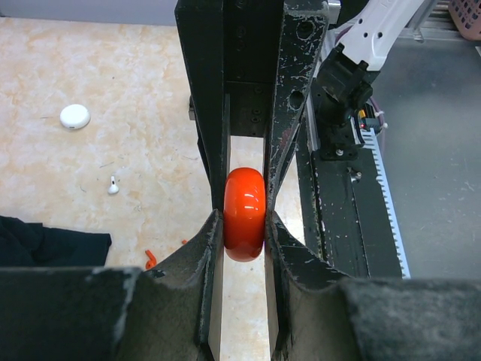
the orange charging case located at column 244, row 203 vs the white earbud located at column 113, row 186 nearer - the orange charging case
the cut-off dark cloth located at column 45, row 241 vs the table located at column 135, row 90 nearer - the cut-off dark cloth
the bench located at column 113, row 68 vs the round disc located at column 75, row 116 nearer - the round disc
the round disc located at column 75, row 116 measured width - 5.0 centimeters
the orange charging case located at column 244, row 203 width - 1.9 centimeters
